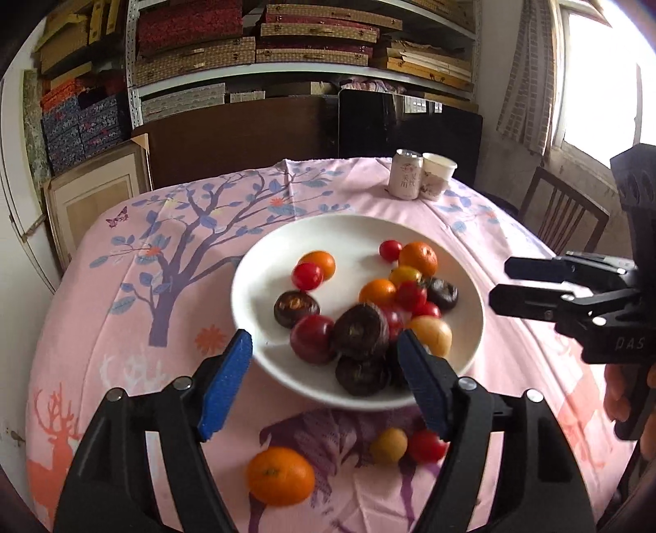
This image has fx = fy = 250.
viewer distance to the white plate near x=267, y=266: 273 mm.
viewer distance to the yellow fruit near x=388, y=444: 142 mm.
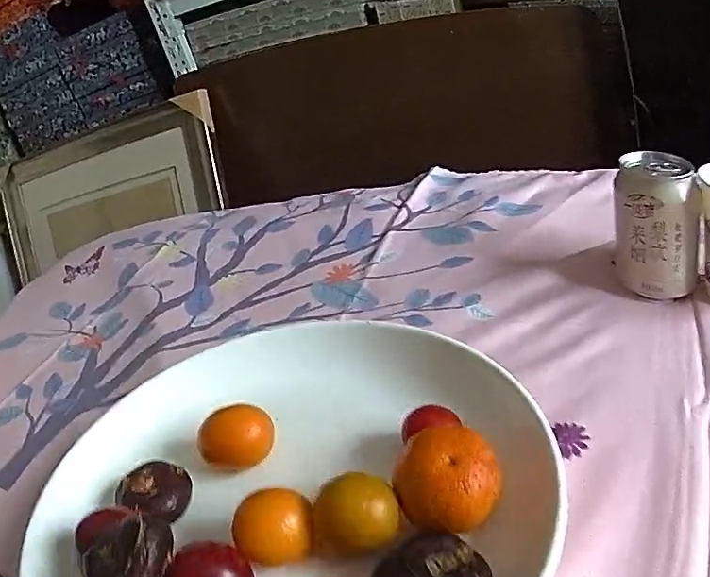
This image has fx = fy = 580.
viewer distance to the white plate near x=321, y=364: 342 mm.
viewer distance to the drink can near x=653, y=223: 349 mm.
